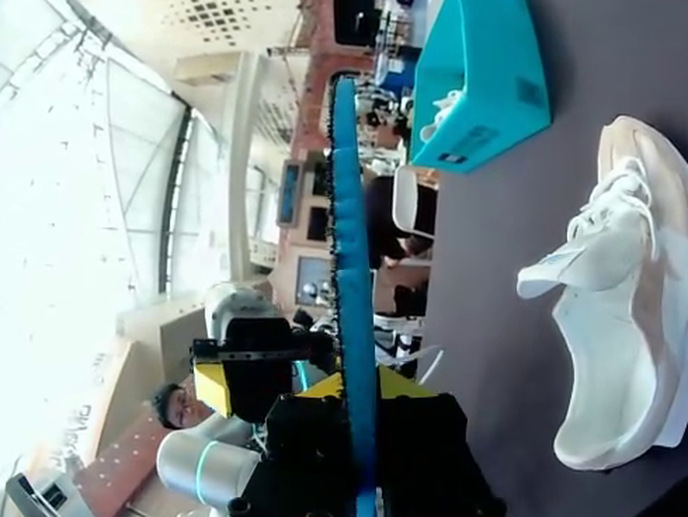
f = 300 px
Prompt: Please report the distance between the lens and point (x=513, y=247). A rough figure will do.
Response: 17 inches

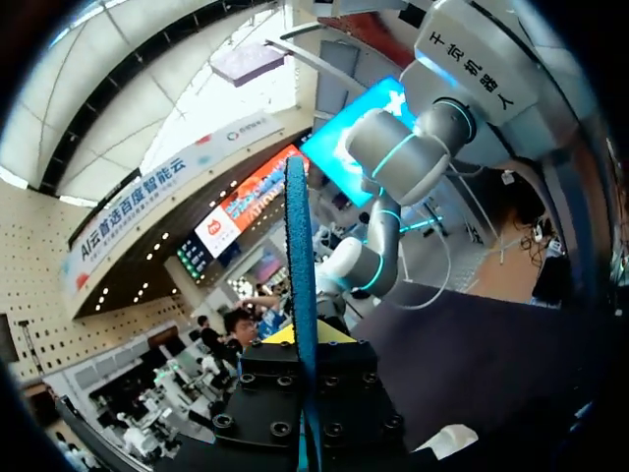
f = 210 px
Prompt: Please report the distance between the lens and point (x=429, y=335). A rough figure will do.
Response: 20 inches

